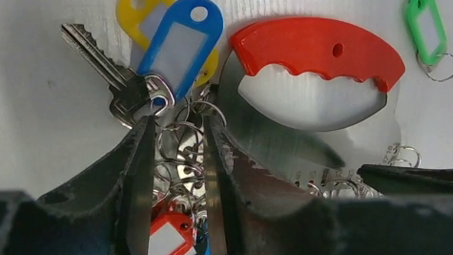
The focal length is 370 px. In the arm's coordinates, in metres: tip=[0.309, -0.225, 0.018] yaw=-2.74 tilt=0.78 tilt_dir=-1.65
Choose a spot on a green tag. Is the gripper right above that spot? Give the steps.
Green tag: at (423, 22)
Going straight down, the gripper lands at: (175, 121)
Gap right in the image ~ 0.152 m
Gap up in the image ~ 0.035 m
Image right, in the arm's axes = (cos(yaw), sin(yaw)) = (cos(-2.74), sin(-2.74)) = (-0.920, -0.391)
Image up, in the arm's axes = (-sin(yaw), cos(yaw)) = (0.391, -0.920)
Move = gap right * image right + gap up * image up = 0.152 * (-0.920, -0.391) + 0.035 * (0.391, -0.920) = (-0.126, -0.092) m
Target = tip + move = (0.309, -0.225) + (-0.126, -0.092) = (0.183, -0.317) m
Distance to move = sqrt((-0.126)**2 + (-0.092)**2) = 0.156 m
Lined up (within 0.02 m)? 0.156 >= 0.02, so no
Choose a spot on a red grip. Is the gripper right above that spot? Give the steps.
Red grip: at (326, 47)
Going straight down, the gripper lands at: (175, 121)
Gap right in the image ~ 0.077 m
Gap up in the image ~ 0.026 m
Image right, in the arm's axes = (cos(yaw), sin(yaw)) = (cos(-2.74), sin(-2.74)) = (-0.920, -0.391)
Image up, in the arm's axes = (-sin(yaw), cos(yaw)) = (0.391, -0.920)
Move = gap right * image right + gap up * image up = 0.077 * (-0.920, -0.391) + 0.026 * (0.391, -0.920) = (-0.061, -0.054) m
Target = tip + move = (0.309, -0.225) + (-0.061, -0.054) = (0.248, -0.279) m
Distance to move = sqrt((-0.061)**2 + (-0.054)**2) = 0.081 m
Lined up (within 0.02 m)? 0.081 >= 0.02, so no
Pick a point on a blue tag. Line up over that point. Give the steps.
Blue tag: at (184, 39)
Going straight down, the gripper lands at: (175, 121)
Gap right in the image ~ 0.003 m
Gap up in the image ~ 0.033 m
Image right, in the arm's axes = (cos(yaw), sin(yaw)) = (cos(-2.74), sin(-2.74)) = (-0.920, -0.391)
Image up, in the arm's axes = (-sin(yaw), cos(yaw)) = (0.391, -0.920)
Move = gap right * image right + gap up * image up = 0.003 * (-0.920, -0.391) + 0.033 * (0.391, -0.920) = (0.010, -0.032) m
Target = tip + move = (0.309, -0.225) + (0.010, -0.032) = (0.319, -0.257) m
Distance to move = sqrt(0.010**2 + (-0.032)**2) = 0.034 m
Lined up to begin with (within 0.02 m)? 0.034 >= 0.02, so no
